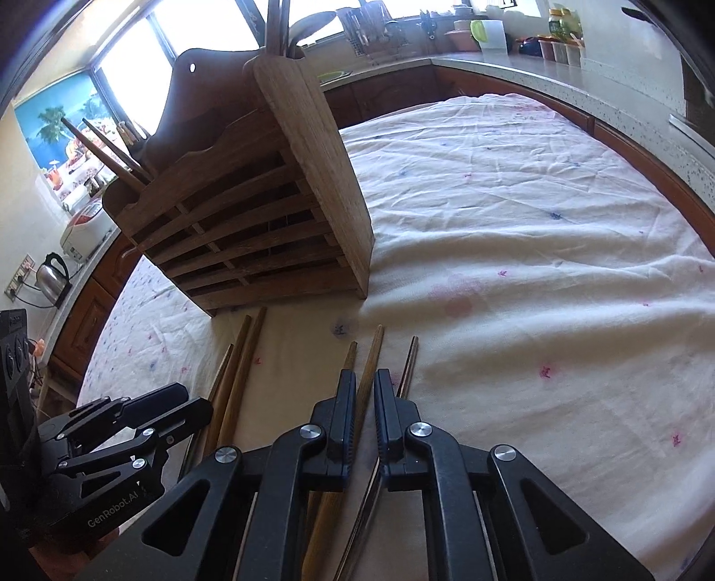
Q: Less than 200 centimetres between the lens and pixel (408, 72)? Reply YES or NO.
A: YES
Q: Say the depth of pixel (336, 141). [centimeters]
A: 13.6 centimetres
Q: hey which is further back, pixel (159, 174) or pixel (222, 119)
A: Pixel (222, 119)
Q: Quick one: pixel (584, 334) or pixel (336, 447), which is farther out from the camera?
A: Pixel (584, 334)
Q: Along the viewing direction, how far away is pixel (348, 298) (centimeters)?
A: 16.6 centimetres
